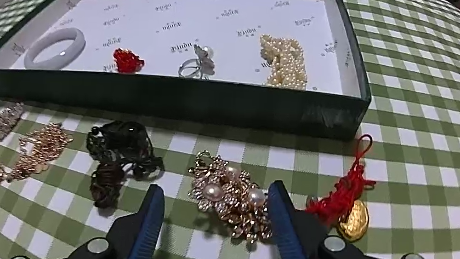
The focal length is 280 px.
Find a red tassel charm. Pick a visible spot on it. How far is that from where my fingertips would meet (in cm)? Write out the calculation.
Where the fingertips would meet: at (216, 199), depth ≈ 12.9 cm
Red tassel charm: at (127, 62), depth ≈ 20.8 cm
Ahead = object depth - fingertip depth = 20.8 - 12.9 = 7.9 cm
Right of the fingertips ≈ -6.8 cm
Down from the fingertips ≈ -8.3 cm
Straight-line distance = sqrt(ahead^2 + right^2 + down^2) = sqrt(7.9^2 + (-6.8)^2 + (-8.3)^2) = 13.3 cm
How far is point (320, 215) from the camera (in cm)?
12.1
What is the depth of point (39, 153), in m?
0.163
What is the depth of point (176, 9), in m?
0.282
